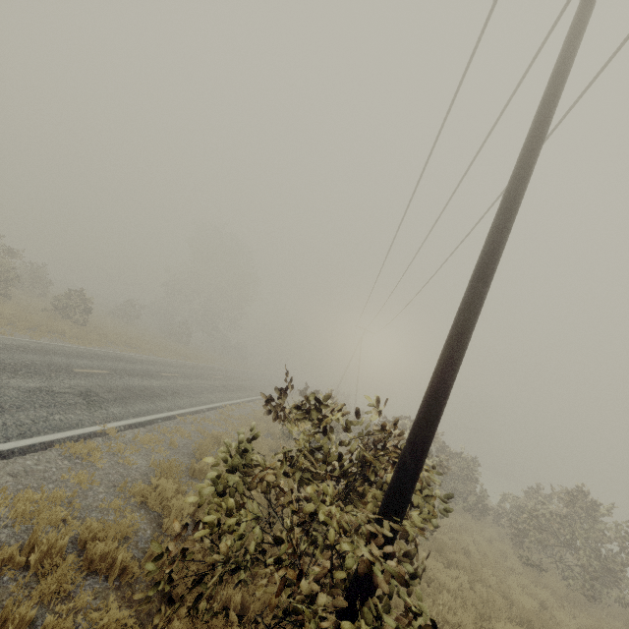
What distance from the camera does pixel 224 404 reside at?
16.8 metres

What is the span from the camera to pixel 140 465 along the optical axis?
24.6ft

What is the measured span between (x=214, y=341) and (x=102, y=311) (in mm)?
16209

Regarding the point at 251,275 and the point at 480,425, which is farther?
the point at 480,425

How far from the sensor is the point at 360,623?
321 cm

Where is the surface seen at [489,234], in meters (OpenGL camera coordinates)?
(2.26, 1.03, -4.05)

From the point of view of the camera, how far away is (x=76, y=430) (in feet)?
24.4

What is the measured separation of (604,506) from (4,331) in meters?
25.0

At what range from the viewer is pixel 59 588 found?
371 centimetres

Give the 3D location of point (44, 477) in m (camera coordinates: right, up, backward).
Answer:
(-4.87, -2.93, -5.67)

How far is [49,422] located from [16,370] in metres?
3.28

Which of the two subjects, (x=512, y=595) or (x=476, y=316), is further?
(x=512, y=595)

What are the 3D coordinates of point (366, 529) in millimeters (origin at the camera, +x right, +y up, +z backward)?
(523, -2176, -3188)

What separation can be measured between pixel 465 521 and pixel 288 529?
14.4 meters

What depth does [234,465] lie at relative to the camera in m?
4.11

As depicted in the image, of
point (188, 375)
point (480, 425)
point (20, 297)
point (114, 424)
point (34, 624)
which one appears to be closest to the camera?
point (34, 624)

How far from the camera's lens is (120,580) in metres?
4.30

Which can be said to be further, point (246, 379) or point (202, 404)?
point (246, 379)

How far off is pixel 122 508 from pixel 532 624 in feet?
33.8

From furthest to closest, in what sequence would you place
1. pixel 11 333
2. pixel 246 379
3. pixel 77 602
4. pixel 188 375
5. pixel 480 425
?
pixel 480 425
pixel 246 379
pixel 188 375
pixel 11 333
pixel 77 602

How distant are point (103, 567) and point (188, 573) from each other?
1.25 m

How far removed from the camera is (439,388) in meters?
3.63
